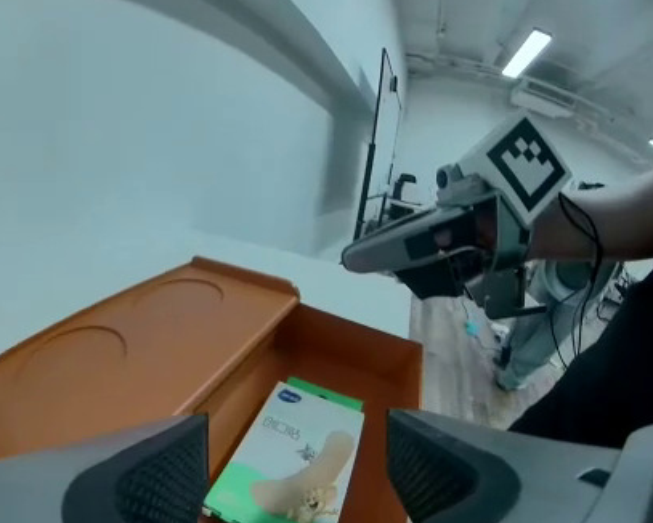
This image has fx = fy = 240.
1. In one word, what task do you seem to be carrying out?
Packing
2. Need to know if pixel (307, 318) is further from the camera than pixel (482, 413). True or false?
false
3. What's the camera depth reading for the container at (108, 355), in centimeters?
12.2
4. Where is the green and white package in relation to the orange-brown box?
The green and white package is inside the open orange-brown box.
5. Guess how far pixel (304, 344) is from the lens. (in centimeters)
26.8
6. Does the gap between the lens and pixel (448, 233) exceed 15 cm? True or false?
true
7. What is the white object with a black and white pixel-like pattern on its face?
It is a cube-shaped visual tracking marker mounted on a hand-held gripper.
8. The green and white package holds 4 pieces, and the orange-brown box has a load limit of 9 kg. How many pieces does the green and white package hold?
4 pieces
